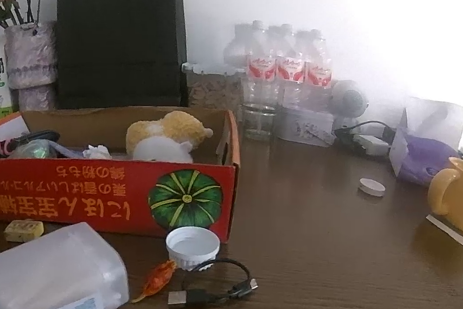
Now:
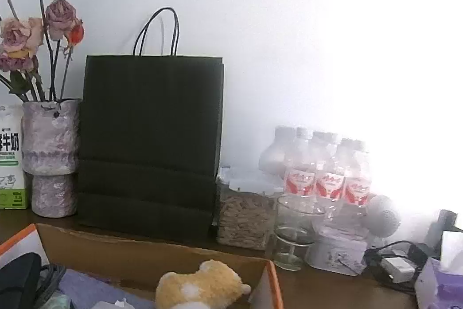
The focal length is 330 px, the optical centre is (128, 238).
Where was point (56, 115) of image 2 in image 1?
[34, 33]
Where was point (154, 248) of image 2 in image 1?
[124, 111]
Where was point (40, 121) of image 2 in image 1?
[20, 41]
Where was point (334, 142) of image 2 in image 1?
[291, 32]
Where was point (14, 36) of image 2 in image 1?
out of view
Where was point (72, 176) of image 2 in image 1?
[53, 86]
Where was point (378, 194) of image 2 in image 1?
[342, 80]
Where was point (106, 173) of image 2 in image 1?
[83, 76]
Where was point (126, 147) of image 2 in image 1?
[98, 51]
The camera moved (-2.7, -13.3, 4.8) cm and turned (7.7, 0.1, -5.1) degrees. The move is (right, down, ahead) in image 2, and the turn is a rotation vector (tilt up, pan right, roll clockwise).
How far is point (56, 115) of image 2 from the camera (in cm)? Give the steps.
Same point in image 1: (34, 33)
Lens distortion: too large to triangulate
Estimated depth ~ 58.3 cm
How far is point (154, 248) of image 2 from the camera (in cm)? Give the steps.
Same point in image 1: (124, 111)
Lens distortion: too large to triangulate
Estimated depth ~ 42.6 cm
